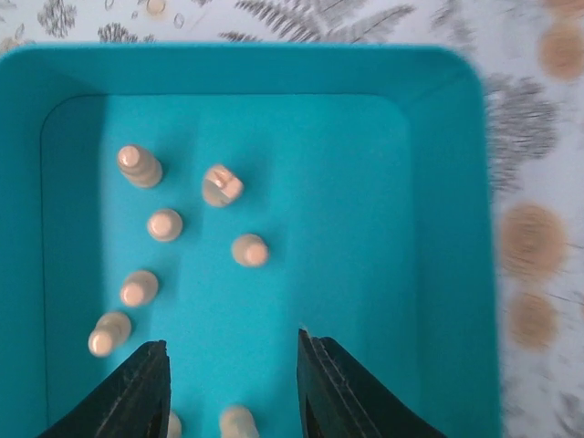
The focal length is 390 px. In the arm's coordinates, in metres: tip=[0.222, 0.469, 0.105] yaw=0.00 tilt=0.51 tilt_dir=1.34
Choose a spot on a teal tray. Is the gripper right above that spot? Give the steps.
Teal tray: pixel (344, 125)
Where the gripper would land: (219, 303)
Offset right in the picture: about 0.063 m
Offset up in the picture: about 0.088 m
Picture right, in the arm's axes = (cos(yaw), sin(yaw)) = (cos(0.00), sin(0.00)) = (1.000, 0.000)
Picture up, in the arm's axes = (-sin(yaw), cos(yaw)) = (0.000, 1.000)
Move = offset right * picture right + offset up * picture up = 0.063 * (1.000, 0.000) + 0.088 * (0.000, 1.000) = (0.063, 0.088) m
Target = tip + move = (0.222, 0.469) + (0.063, 0.088) = (0.285, 0.557) m
Length of the move = sqrt(0.063^2 + 0.088^2) = 0.108 m
Lined up (within 0.02 m)? 0.108 >= 0.02, so no
